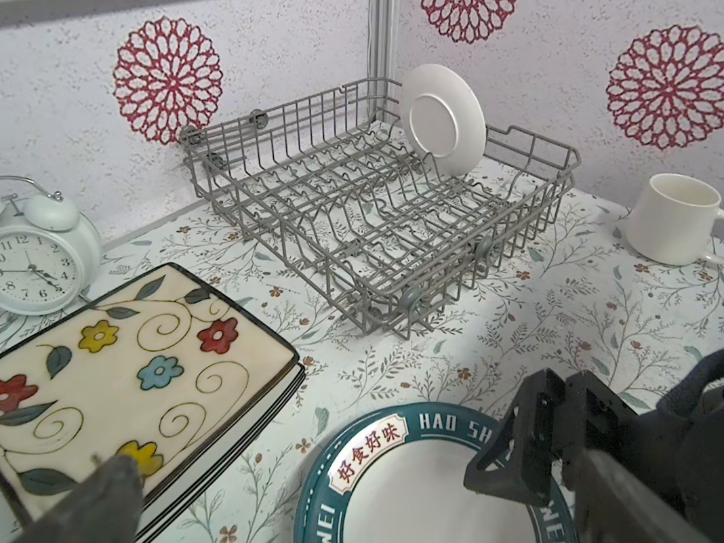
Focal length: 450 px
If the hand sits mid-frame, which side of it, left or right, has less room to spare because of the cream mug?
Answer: Right.
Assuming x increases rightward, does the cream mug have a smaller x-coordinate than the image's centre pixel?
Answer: No.
